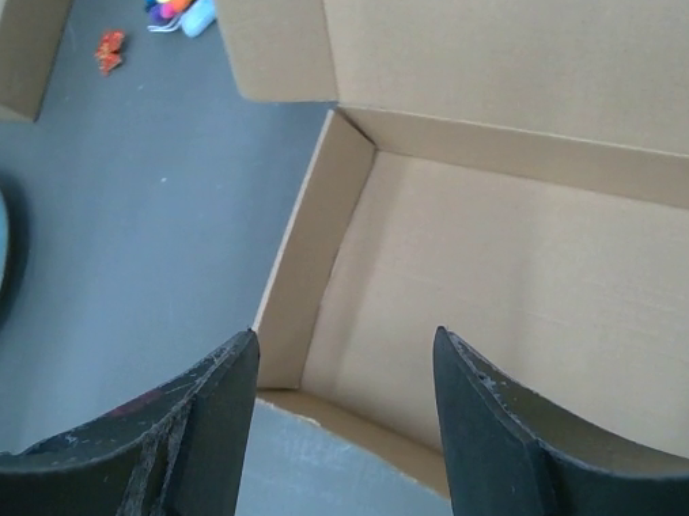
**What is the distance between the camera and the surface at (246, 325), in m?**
Around 0.399 m.

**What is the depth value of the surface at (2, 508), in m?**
Around 0.045 m.

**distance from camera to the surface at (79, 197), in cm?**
Around 51.4 cm.

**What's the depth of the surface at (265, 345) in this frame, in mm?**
Around 329 mm.

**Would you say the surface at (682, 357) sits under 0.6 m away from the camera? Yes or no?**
Yes.

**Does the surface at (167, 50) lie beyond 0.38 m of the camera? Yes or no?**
Yes.

